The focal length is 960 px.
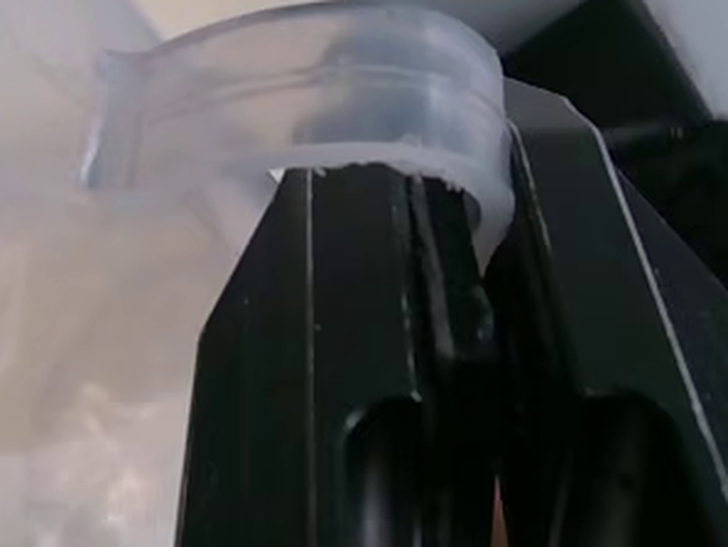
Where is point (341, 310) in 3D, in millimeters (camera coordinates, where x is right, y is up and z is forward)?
(-1, -2, 63)

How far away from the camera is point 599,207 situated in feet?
0.225

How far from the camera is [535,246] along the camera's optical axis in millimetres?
66

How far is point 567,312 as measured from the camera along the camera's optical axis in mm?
63

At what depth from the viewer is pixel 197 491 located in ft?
0.199

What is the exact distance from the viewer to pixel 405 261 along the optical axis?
6.6 centimetres

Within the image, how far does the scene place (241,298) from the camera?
0.210 feet

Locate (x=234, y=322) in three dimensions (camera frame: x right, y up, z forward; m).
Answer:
(-0.008, -0.003, 0.063)

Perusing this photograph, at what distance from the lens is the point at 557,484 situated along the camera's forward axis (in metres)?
0.064

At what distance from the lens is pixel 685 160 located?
2.378ft

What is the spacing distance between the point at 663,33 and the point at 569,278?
81.2cm

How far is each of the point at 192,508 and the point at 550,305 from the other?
26 millimetres

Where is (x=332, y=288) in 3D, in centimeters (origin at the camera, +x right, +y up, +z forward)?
(-0.2, -0.1, 6.4)

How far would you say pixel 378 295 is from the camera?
2.50 inches
